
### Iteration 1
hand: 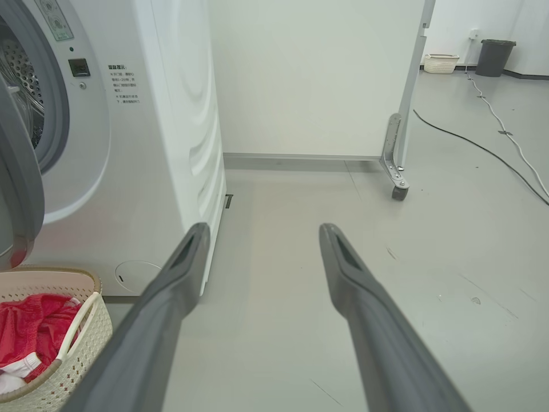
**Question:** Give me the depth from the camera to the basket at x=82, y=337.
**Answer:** 0.372 metres


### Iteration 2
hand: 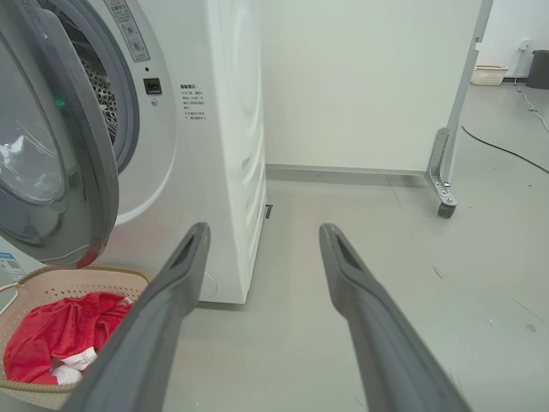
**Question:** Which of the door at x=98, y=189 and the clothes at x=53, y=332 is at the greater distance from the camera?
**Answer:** the clothes

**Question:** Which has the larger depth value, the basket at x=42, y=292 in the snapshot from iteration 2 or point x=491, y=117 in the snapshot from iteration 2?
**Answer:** point x=491, y=117 in the snapshot from iteration 2


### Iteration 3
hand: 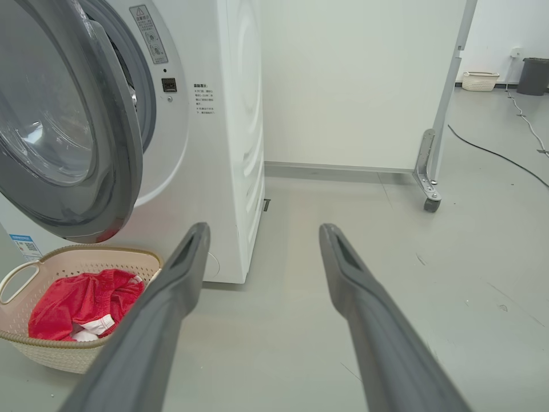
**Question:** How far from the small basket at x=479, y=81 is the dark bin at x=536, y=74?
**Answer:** 0.410 metres

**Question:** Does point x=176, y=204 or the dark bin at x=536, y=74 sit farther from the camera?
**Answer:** the dark bin at x=536, y=74

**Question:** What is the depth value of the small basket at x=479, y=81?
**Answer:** 2.562 metres


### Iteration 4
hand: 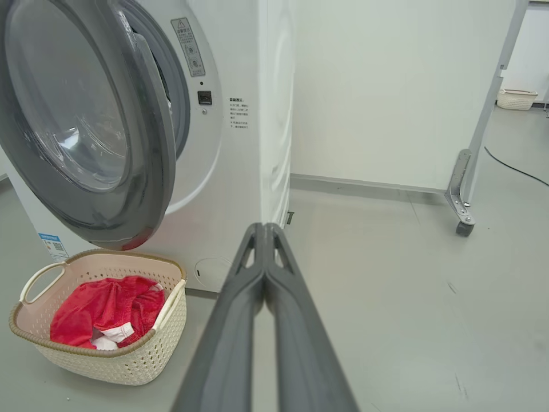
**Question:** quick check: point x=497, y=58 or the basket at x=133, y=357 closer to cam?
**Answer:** the basket at x=133, y=357

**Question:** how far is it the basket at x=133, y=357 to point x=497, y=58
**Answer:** 1.064 metres

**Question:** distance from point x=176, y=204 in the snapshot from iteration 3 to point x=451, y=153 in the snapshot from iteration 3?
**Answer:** 1.346 metres

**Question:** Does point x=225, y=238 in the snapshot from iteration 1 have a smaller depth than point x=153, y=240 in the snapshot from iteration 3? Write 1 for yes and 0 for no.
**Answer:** 0

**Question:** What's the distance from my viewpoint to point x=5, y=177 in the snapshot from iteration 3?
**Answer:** 0.476 metres

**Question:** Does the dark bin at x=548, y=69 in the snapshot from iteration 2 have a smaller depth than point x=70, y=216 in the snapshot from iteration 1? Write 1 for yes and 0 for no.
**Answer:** 0

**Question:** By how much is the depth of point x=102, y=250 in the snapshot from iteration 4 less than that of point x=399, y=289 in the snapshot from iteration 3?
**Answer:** 0.102 metres

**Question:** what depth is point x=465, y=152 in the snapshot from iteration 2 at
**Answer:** 1.306 metres

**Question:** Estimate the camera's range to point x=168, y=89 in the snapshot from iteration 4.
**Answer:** 0.417 metres

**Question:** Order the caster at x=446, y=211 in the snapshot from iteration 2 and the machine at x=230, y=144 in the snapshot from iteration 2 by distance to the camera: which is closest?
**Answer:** the machine

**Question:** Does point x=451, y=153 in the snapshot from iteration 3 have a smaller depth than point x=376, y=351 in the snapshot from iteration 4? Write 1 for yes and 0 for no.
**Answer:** 0

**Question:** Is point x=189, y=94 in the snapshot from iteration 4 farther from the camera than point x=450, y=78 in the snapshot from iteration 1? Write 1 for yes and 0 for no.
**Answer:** 0

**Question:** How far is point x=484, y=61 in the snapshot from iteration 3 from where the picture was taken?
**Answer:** 2.611 metres

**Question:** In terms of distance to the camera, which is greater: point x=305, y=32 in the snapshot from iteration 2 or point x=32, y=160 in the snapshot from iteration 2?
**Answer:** point x=305, y=32 in the snapshot from iteration 2

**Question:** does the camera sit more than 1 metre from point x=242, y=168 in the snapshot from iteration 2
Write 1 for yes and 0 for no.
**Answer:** 0

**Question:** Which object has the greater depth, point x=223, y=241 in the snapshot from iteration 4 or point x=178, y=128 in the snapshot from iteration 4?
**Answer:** point x=223, y=241 in the snapshot from iteration 4

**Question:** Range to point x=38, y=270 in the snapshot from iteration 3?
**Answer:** 0.522 metres

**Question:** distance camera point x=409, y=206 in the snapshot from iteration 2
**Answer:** 0.938 metres

